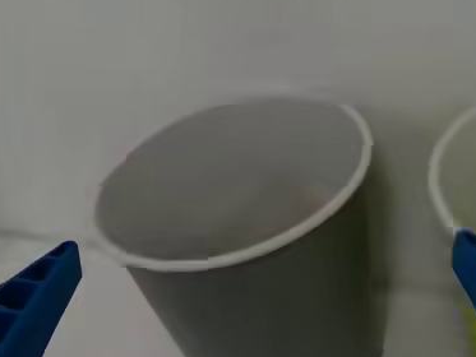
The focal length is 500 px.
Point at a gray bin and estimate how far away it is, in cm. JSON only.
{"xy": [269, 334], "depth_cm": 32.1}
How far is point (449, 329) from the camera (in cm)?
45.2
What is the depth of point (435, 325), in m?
0.458
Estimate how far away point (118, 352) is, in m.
0.519
